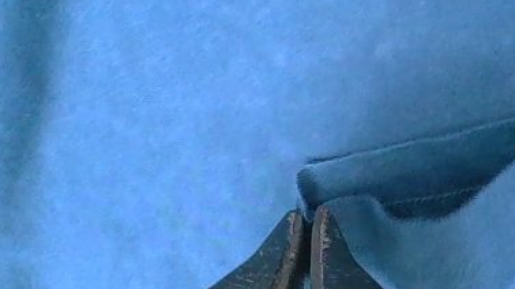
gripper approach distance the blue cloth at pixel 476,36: 0.024 m
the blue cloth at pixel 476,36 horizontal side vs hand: Right
